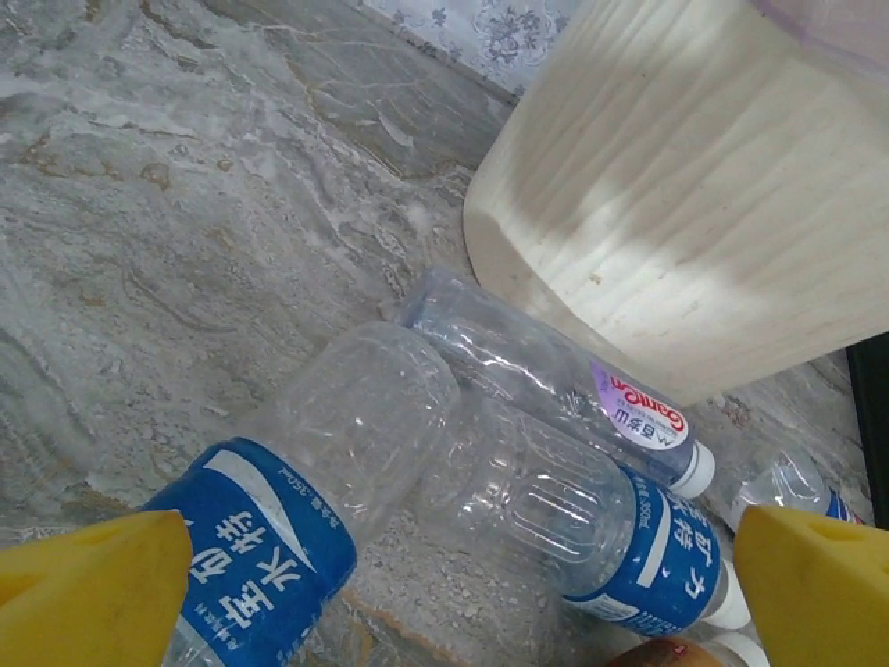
The side of the image the translucent pink bag @ (850, 28) must move toward to reach the blue-labelled bottle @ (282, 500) is the left.
best vertical move in the frame to get closer to the translucent pink bag @ (850, 28): up
Looking at the image, the blue-labelled bottle is positioned relative to the translucent pink bag @ (850, 28) in this vertical direction: down.
